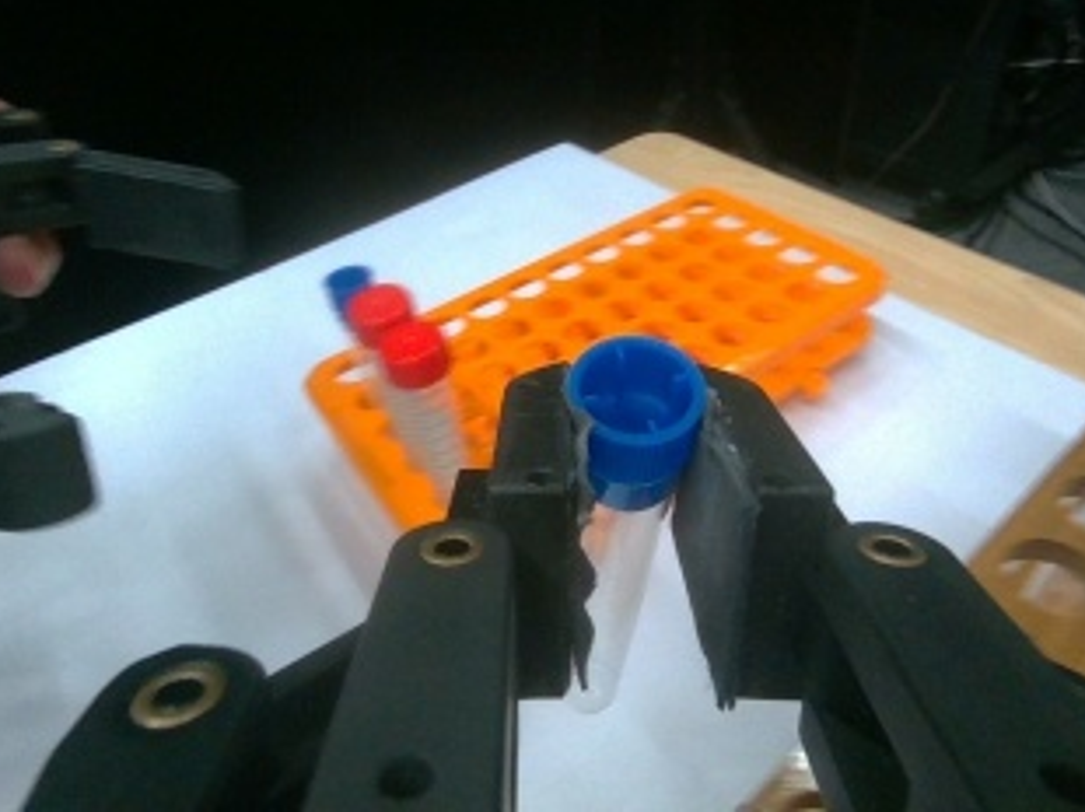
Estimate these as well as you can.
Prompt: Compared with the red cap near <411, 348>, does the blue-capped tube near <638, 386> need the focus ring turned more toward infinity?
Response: no

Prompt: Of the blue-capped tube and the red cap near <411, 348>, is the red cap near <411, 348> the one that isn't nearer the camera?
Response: yes

